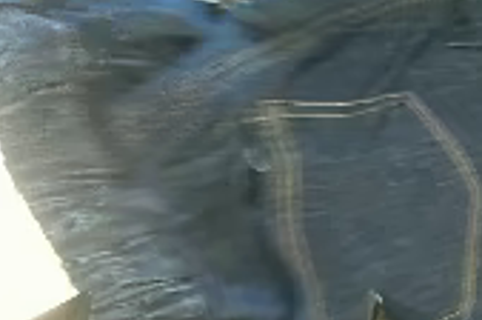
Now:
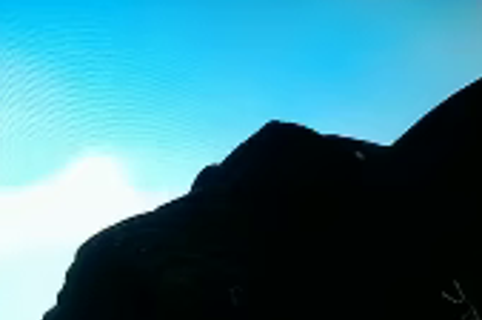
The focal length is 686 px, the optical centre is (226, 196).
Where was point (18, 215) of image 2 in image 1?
out of view
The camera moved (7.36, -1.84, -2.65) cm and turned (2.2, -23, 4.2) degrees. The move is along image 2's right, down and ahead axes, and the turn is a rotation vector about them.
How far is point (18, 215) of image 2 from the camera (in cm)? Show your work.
In image 1: out of view, so can't triangulate
Depth by eye ≈ 28.4 cm
